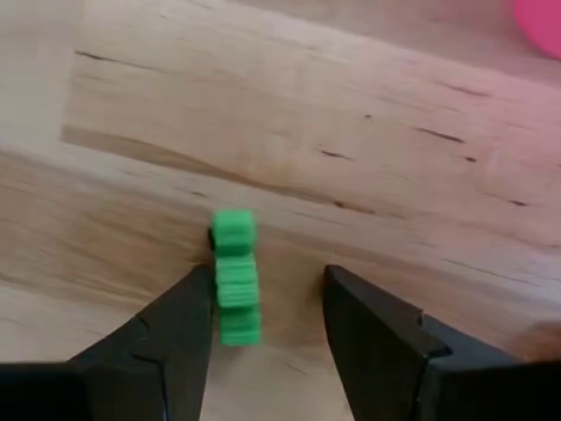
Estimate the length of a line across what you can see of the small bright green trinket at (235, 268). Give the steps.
True span ≈ 3.6 cm
Opposite edges: (232, 209), (239, 346)
Apparent span = √((239 - 232)² + (346 - 209)²) = 137 px
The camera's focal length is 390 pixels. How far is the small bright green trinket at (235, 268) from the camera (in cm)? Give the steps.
Distance = focal length × true span / apparent span = 390 × 3.6 / 137 = 10.2 cm
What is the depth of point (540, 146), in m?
0.105
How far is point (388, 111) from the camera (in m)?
0.103
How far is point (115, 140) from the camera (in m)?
0.104
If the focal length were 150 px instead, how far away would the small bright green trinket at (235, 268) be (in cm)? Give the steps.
Distance = focal length × true span / apparent span = 150 × 3.6 / 137 = 3.9 cm
